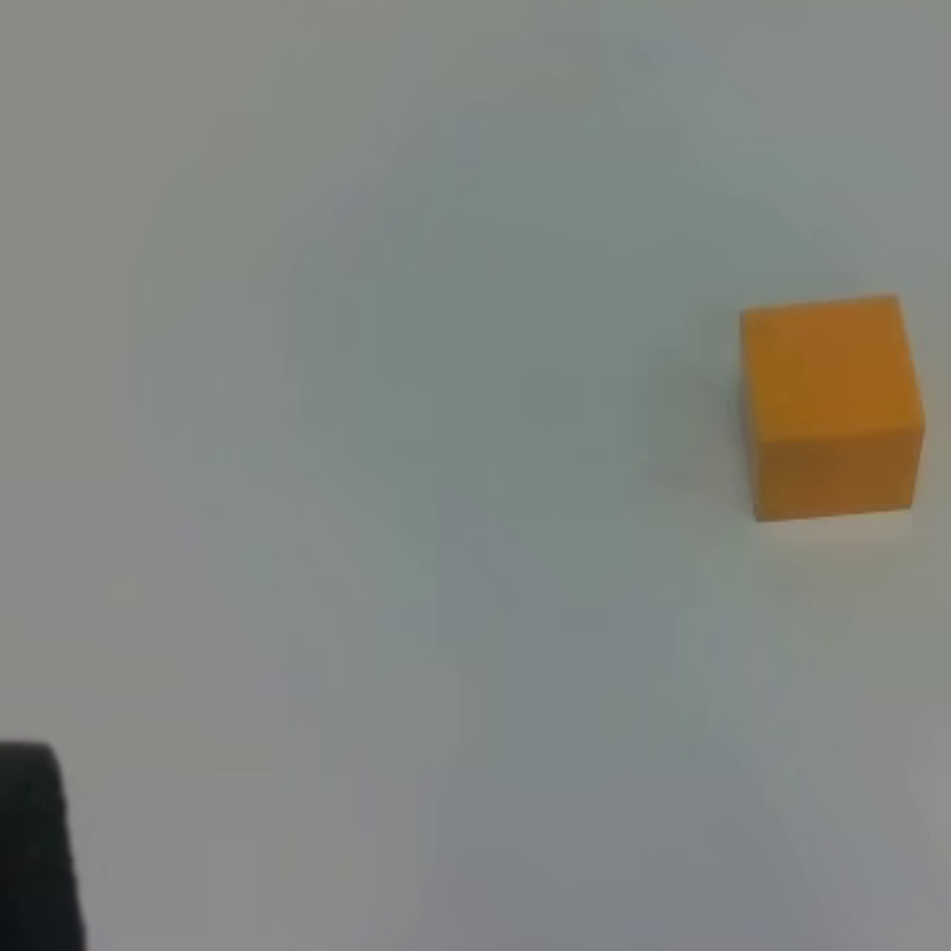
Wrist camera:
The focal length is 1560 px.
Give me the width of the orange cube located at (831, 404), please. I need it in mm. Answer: Edge to edge, the orange cube located at (831, 404) spans 40 millimetres.
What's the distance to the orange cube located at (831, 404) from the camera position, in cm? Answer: Relative to the camera, the orange cube located at (831, 404) sits at a depth of 36.2 centimetres.
